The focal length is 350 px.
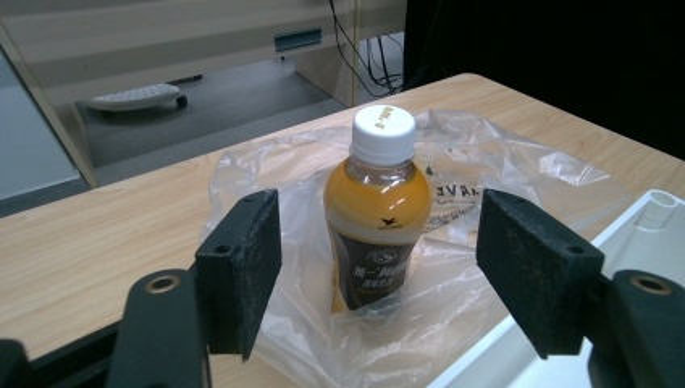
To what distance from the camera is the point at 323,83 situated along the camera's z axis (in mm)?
1903

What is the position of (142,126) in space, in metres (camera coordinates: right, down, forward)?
(-0.940, -0.317, 1.638)

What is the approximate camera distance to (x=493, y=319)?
18.3 centimetres

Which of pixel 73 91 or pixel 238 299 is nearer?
pixel 238 299

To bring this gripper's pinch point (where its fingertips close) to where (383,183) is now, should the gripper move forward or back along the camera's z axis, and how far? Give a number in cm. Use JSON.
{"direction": "forward", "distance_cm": 5.6}

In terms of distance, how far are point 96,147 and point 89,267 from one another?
150.3 cm

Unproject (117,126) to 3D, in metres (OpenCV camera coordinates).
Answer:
(-1.061, -0.317, 1.636)

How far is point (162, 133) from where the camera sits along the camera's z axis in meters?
1.593

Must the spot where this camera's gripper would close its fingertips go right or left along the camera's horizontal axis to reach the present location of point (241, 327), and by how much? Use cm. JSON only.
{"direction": "left", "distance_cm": 3.0}

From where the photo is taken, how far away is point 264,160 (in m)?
0.289

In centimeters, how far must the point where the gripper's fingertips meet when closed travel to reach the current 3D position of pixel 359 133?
5.9

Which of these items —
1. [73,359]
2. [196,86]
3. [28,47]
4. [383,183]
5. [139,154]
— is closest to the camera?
[73,359]

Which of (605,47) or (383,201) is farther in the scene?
(605,47)

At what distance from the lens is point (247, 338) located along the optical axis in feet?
0.247

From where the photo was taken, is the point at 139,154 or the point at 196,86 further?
the point at 196,86

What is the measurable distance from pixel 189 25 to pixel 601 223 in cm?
132.0

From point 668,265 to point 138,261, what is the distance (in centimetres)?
43.4

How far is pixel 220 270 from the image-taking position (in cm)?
6.8

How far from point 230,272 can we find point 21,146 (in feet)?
4.731

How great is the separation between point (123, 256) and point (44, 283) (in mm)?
59

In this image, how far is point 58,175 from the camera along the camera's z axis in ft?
3.973

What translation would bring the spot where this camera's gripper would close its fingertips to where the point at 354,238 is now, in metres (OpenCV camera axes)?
(-0.004, 0.015, 0.067)

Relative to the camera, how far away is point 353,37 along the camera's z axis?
1.581 metres

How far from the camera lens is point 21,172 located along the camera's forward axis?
3.746ft

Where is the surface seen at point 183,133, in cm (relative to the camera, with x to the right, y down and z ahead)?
(-72.9, -27.8, 159.5)

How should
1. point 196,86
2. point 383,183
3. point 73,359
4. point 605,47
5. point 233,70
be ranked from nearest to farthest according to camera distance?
point 73,359 → point 383,183 → point 605,47 → point 196,86 → point 233,70
